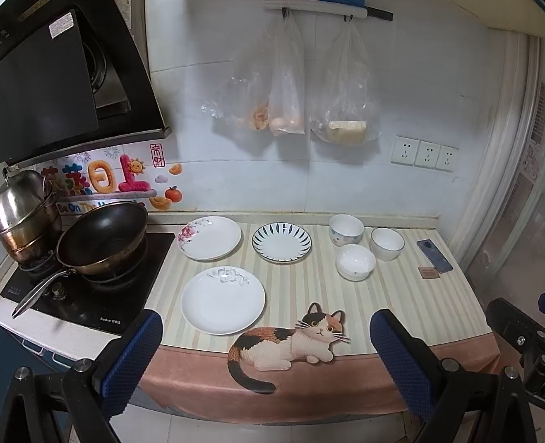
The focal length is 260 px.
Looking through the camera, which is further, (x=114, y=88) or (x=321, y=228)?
(x=321, y=228)

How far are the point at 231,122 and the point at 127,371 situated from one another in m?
0.611

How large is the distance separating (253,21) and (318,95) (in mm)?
258

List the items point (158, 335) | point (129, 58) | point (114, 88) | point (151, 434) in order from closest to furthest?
point (158, 335), point (129, 58), point (114, 88), point (151, 434)

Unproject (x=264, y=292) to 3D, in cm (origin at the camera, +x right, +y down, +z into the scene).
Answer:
(-2.0, 18.1, 62.7)

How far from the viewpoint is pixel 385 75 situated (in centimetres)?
56.5

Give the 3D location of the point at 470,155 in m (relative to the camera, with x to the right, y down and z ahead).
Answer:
(0.706, -0.249, 0.680)

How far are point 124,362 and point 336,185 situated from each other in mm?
782

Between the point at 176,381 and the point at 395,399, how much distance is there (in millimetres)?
521

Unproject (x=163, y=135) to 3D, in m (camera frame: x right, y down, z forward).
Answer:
(-0.281, -0.229, 0.593)

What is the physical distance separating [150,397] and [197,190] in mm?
659

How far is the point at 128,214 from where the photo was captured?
2.275 feet

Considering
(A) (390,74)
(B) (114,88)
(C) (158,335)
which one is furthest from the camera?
(A) (390,74)

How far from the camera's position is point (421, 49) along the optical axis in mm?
498

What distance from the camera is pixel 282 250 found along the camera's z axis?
76.5cm

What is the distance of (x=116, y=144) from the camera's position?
1.939 feet

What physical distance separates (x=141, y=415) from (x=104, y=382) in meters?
1.345

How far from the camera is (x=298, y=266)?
712 millimetres

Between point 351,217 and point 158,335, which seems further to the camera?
point 351,217

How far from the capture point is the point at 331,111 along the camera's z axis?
57.8 cm

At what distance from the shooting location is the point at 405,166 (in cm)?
73.5

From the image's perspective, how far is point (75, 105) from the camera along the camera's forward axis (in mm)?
397

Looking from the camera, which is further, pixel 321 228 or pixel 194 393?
pixel 321 228
